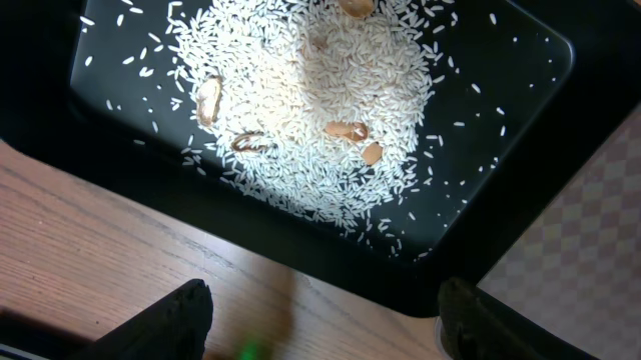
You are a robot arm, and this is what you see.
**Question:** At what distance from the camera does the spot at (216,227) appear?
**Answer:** 17.8 centimeters

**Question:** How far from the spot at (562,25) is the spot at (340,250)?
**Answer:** 17.7 centimeters

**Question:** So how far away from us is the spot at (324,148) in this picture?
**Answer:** 19.6 centimeters

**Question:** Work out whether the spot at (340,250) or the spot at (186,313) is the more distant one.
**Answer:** the spot at (340,250)

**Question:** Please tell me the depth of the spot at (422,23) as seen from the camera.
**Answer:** 17.1 centimeters

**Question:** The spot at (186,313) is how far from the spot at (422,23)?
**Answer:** 17.1 centimeters

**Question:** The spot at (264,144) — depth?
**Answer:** 19.5 centimeters

